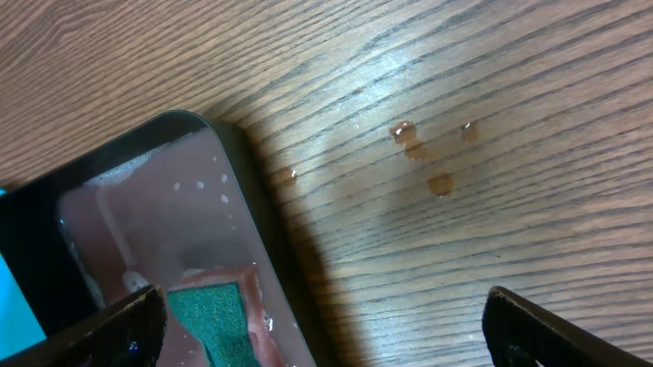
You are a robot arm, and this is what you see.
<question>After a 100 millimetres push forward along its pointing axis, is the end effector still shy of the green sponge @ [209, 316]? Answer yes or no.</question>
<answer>no</answer>
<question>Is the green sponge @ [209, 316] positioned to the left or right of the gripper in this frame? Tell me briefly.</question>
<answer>I'm going with left.</answer>
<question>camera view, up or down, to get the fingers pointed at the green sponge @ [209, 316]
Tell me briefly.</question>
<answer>Down in the wrist-cam view.</answer>
